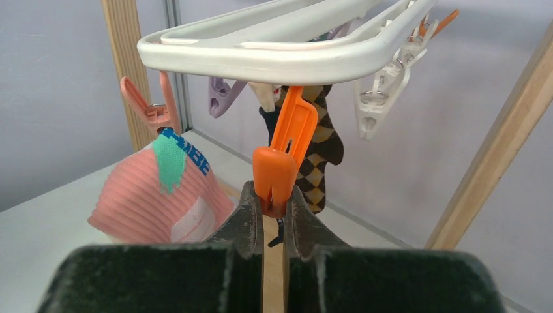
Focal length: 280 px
Measured from the camera, the orange clip at (285,160) is 108 mm away.
In camera coordinates, point (402,131) has a depth of 529 mm.
Depth comparison of point (40,145) and point (32,237): the farther is point (40,145).
Comparing how far point (8,163) and point (190,111) are from the camera, the nearer is point (8,163).
The camera's distance to point (362,163) comes out to 608 mm.
The camera sees point (200,132) at a depth of 943 mm.
